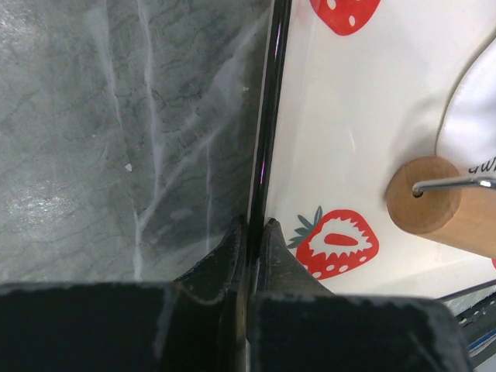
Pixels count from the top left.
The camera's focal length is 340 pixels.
Which horizontal direction should the wooden roller at <471, 218> be moved so that it is in the centre of the image, not off to one side?
left
Is the strawberry plate at <380, 54> located right of the jaws in this frame? (yes/no)
yes
Down or up in the picture: which way must the wooden roller at <471, 218> go to end up at the strawberry plate at <380, 54>?
up
